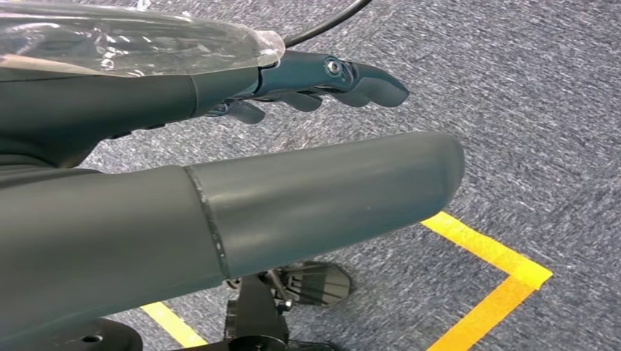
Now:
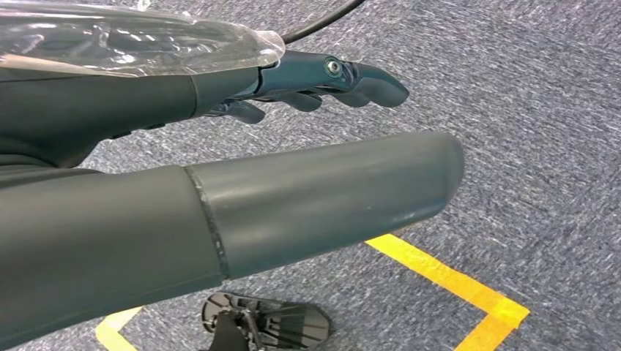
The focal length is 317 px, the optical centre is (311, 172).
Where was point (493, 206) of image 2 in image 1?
[523, 169]
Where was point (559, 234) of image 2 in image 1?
[590, 198]
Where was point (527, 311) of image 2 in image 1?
[550, 273]
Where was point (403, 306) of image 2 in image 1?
[425, 266]
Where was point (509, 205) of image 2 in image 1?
[540, 169]
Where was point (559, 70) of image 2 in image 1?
[608, 23]
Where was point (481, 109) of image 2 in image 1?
[517, 67]
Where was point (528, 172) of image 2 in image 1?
[563, 134]
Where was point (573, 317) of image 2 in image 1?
[597, 280]
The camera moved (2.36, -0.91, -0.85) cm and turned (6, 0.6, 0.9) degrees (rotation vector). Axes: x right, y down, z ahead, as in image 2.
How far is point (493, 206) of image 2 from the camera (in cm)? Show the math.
Match in image 1: (523, 169)
Lens distortion: small
Without the rotation = (523, 169) rotated by (-6, -0.6, -0.9) degrees = (519, 199)
Parallax in x = 519 - 493 = 26 px
Pixels from centre = 519 - 311 = 208 px
Depth = (focal length · move right - pixels from centre · move ahead) / parallax = (317 · 2.36 - 208 · (-0.85)) / 26 = (748.12 - (-176.8)) / 26 = 924.92 / 26 = 35.6 cm
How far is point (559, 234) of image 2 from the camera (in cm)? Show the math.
Match in image 1: (590, 198)
Lens distortion: small
Without the rotation = (590, 198) rotated by (-6, -0.6, -0.9) degrees = (588, 227)
Parallax in x = 588 - 559 = 29 px
Pixels from centre = 588 - 311 = 277 px
Depth = (focal length · move right - pixels from centre · move ahead) / parallax = (317 · 2.36 - 277 · (-0.85)) / 29 = (748.12 - (-235.45)) / 29 = 983.57 / 29 = 33.9 cm
